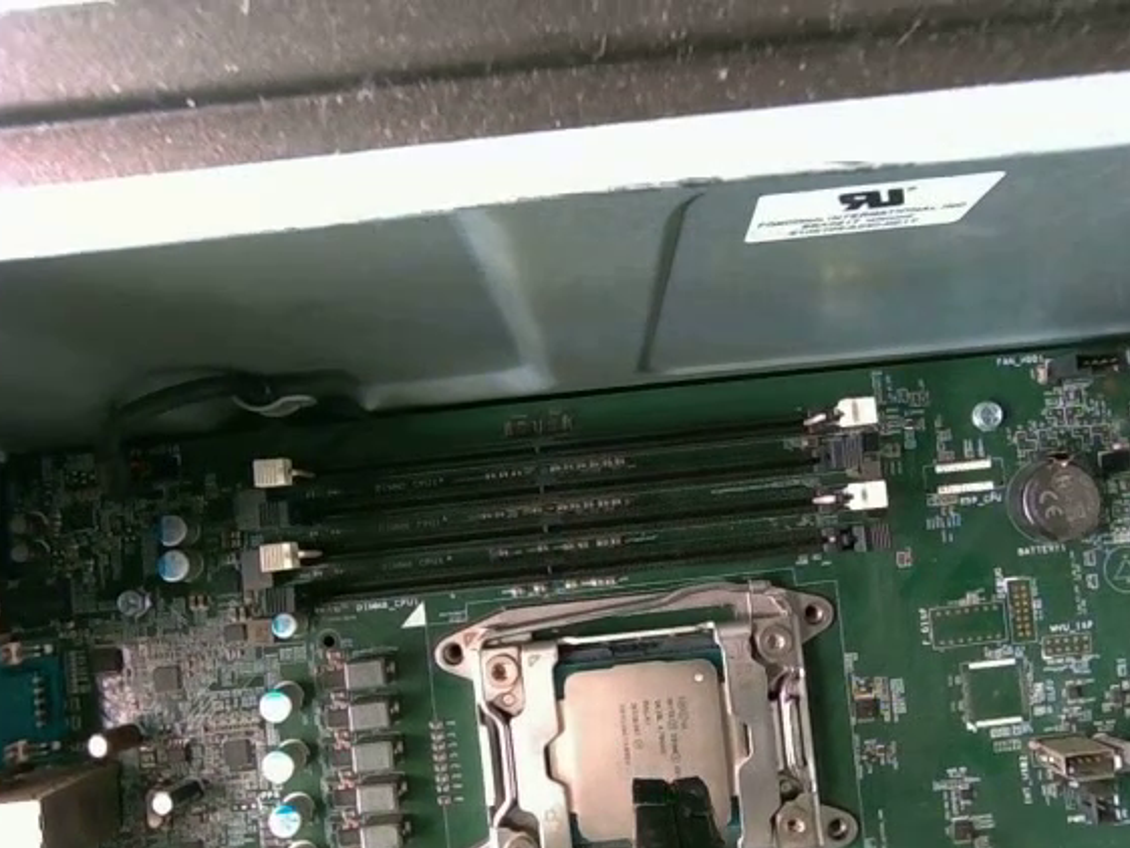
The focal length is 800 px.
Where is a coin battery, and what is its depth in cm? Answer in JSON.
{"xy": [1052, 496], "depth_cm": 20.4}
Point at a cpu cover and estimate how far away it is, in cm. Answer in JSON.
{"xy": [498, 697], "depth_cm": 20.2}
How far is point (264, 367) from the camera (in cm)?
17.0
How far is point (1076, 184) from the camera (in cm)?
10.2
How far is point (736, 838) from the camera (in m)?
0.199
